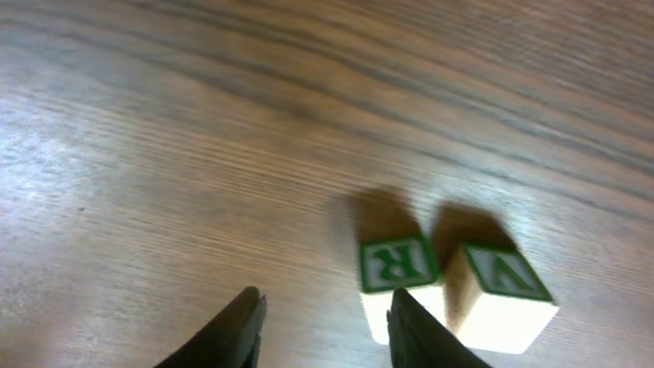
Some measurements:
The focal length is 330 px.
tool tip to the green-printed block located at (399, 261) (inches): 2
